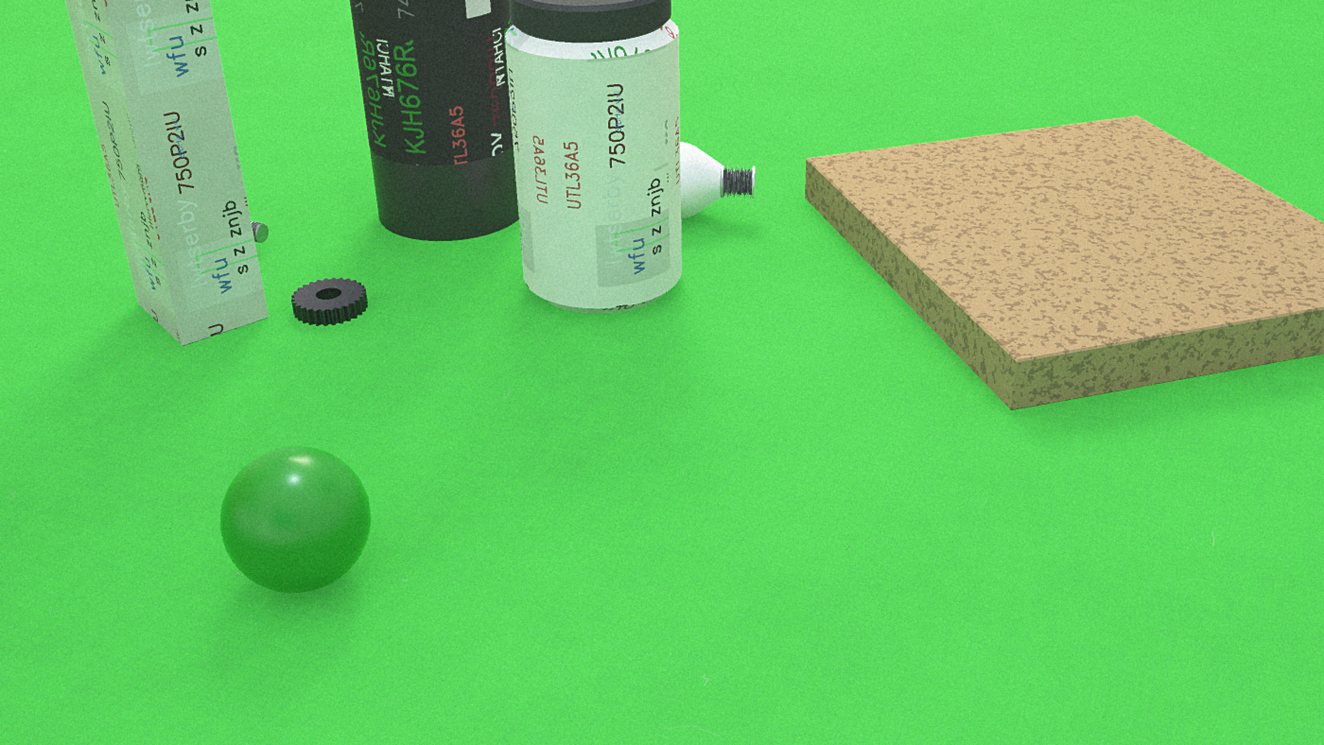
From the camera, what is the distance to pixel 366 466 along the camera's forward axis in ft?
1.667

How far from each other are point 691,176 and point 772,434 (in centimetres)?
19.4

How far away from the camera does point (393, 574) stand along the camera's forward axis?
0.453m

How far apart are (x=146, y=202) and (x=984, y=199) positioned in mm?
378

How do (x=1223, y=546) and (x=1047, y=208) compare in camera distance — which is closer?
(x=1223, y=546)

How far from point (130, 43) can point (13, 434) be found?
15.8 cm

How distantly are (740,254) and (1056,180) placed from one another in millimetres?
162

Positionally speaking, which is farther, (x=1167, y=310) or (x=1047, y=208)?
(x=1047, y=208)

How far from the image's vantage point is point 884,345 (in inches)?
22.82

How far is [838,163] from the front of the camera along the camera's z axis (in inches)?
27.41

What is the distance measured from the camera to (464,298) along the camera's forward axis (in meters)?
0.625

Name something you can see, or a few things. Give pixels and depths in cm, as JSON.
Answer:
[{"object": "box", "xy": [1082, 255], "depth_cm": 59.8}, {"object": "ball", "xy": [295, 519], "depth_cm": 41.8}]

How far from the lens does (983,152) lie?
70.5 cm

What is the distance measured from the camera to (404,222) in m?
0.679

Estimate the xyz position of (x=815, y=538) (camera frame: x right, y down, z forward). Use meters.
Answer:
(0.052, 0.057, 0.465)

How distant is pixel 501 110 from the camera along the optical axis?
66.3 centimetres

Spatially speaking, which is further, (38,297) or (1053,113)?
(1053,113)

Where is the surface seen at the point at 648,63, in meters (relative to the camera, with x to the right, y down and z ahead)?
(-0.006, -0.125, 0.554)
